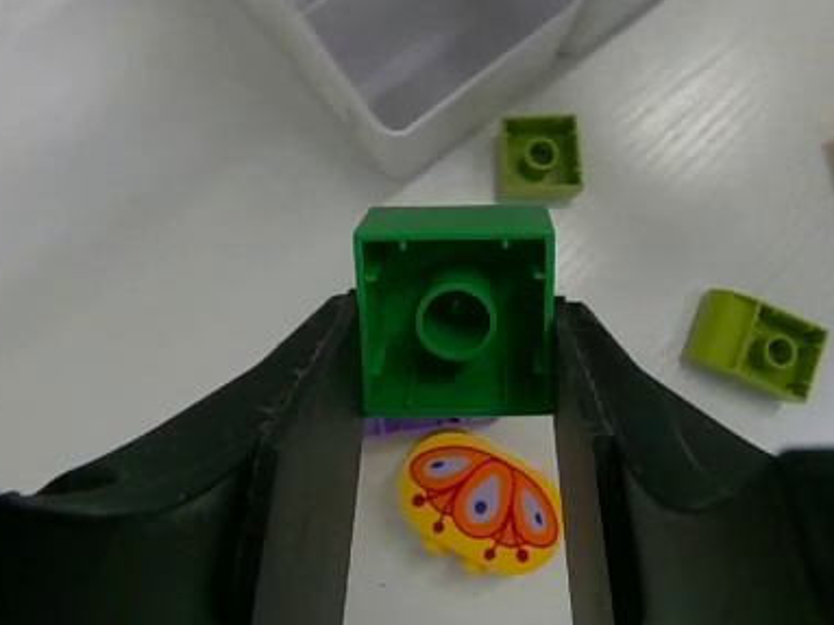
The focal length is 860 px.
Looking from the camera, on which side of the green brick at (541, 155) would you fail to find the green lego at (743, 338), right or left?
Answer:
left
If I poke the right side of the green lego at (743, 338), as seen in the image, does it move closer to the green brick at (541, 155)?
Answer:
yes
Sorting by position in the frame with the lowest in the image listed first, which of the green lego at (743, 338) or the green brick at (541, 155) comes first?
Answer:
the green lego
